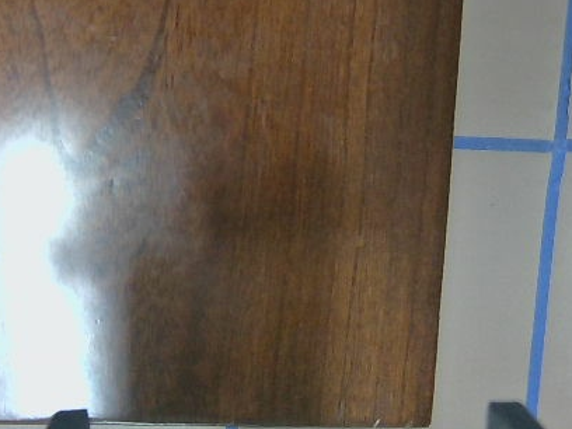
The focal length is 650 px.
The surface at (452, 352): how much farther than the surface at (153, 232)? Report lengths in mm.
approx. 261 mm

Is the surface at (126, 79) in excess of 500 mm from the lens? Write 1 for yes and 0 for no.
0

Is the surface at (132, 370) nearer the camera than the surface at (484, 341), or is it the reverse?
the surface at (132, 370)

Tell me: the surface at (536, 73) or the surface at (310, 370), which is nearer the camera?
the surface at (310, 370)

What distance is there between the surface at (153, 232) and the surface at (536, 73)? Report lengths in mm.
approx. 353 mm

How distant is the surface at (484, 341) from the surface at (310, 370)? Report lengths in mm.
approx. 285 mm

